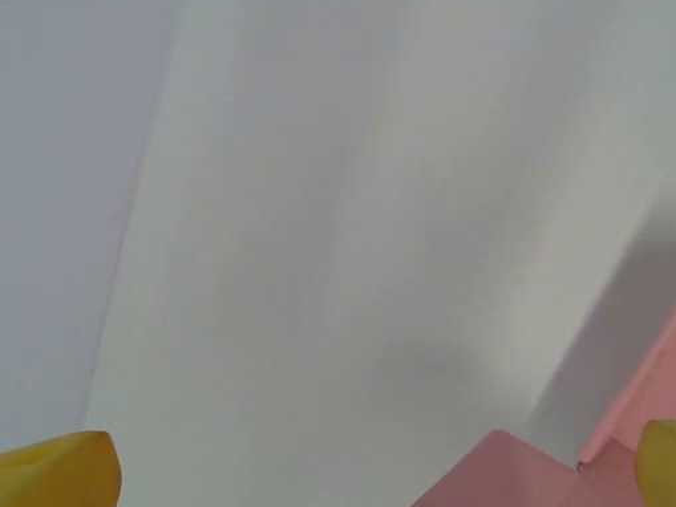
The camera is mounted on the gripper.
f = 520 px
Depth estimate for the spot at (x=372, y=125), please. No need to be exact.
Approximately 32 centimetres.

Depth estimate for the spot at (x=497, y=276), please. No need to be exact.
Approximately 27 centimetres.

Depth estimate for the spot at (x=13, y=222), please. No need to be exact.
Approximately 45 centimetres.

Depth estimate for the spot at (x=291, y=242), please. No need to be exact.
Approximately 36 centimetres.

